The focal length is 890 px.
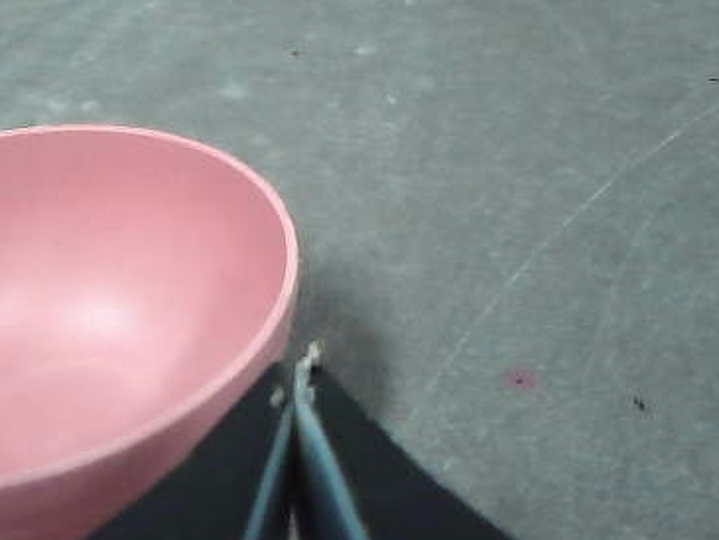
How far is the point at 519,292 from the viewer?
0.34 meters

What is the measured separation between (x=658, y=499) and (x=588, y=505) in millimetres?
21

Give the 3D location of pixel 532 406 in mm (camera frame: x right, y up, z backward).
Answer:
(55, -44, -294)

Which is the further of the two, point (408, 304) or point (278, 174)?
point (278, 174)

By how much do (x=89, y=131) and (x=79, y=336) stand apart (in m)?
0.07

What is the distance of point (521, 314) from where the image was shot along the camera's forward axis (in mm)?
329

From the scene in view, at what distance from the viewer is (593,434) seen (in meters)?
0.28

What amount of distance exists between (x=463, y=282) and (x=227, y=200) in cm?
11.9

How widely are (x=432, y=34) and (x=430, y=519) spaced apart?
0.47m

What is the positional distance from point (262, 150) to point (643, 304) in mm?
184

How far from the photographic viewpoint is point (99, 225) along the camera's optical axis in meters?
0.28

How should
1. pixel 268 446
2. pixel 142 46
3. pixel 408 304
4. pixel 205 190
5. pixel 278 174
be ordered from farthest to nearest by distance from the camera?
pixel 142 46 → pixel 278 174 → pixel 408 304 → pixel 205 190 → pixel 268 446

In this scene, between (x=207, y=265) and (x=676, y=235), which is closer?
(x=207, y=265)

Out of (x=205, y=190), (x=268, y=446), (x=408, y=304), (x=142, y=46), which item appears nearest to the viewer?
(x=268, y=446)

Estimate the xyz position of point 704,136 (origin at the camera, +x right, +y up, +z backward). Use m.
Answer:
(0.162, 0.063, -0.431)

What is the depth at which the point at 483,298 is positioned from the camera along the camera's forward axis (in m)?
0.34

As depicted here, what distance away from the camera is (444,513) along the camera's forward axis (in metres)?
0.09

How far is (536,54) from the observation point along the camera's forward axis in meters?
0.51

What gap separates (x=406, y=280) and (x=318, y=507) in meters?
0.24

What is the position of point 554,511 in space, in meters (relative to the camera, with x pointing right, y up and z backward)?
(0.055, -0.068, -0.263)

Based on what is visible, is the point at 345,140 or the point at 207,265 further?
the point at 345,140

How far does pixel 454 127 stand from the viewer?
0.44m

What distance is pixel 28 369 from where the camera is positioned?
0.28m
